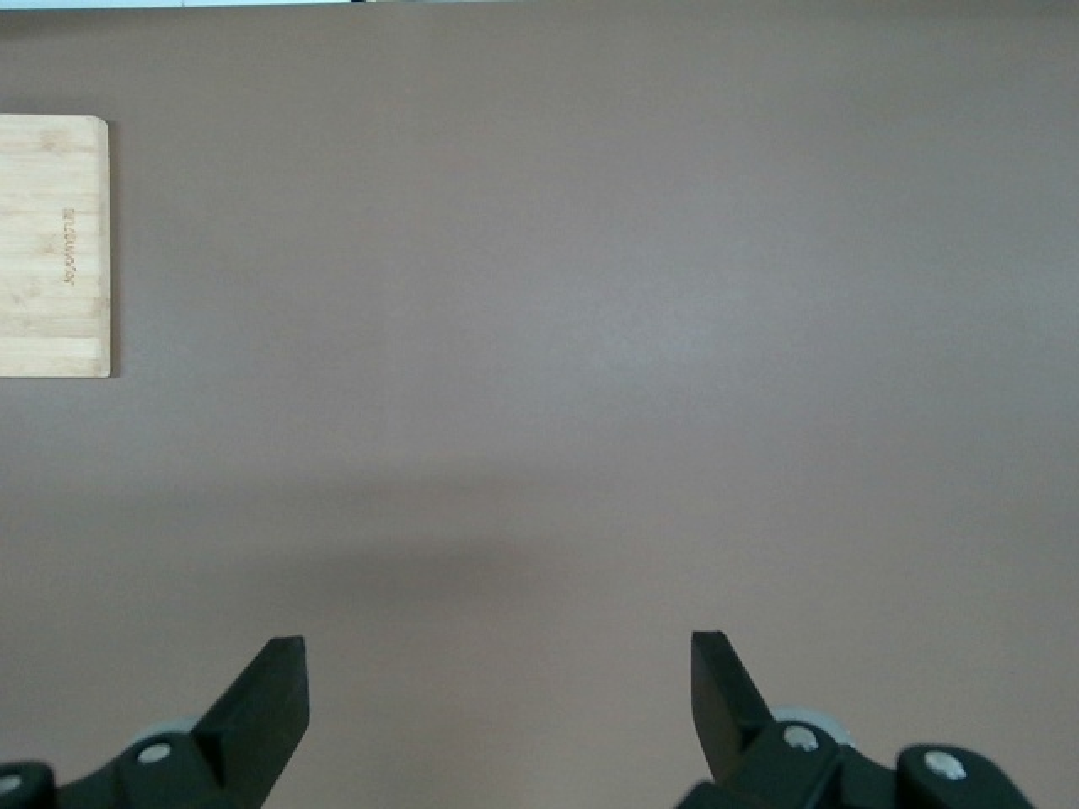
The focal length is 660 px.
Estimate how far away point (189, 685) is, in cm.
62.6
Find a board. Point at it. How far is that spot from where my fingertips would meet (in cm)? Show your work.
Where the fingertips would meet: at (500, 644), depth ~ 16.4 cm
Board: at (54, 155), depth ~ 59.5 cm
Forward = object depth - fingertip depth = 59.5 - 16.4 = 43.1 cm
Right of the fingertips ~ -44.0 cm
Down from the fingertips ~ -29.1 cm
Total distance = sqrt(forward**2 + right**2 + down**2) = sqrt(43.1**2 + (-44.0)**2 + (-29.1)**2) = 68.1 cm
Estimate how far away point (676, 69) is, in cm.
60.1
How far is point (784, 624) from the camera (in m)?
0.619
